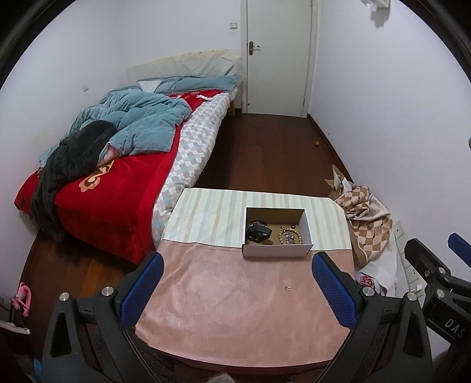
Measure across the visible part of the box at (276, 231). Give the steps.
Physical size ≈ 13.7 cm
Endpoints: (276, 208), (276, 257)
Size in pixels = 257 − 208 = 49 px
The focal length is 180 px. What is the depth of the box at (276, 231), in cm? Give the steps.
Depth = focal length × physical size / size in pixels = 180 × 13.7 / 49 = 50.3 cm
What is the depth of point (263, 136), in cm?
184.0
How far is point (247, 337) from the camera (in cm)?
32.4
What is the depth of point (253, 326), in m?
0.34
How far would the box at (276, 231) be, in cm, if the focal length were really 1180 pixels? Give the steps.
Depth = focal length × physical size / size in pixels = 1180 × 13.7 / 49 = 329.9 cm
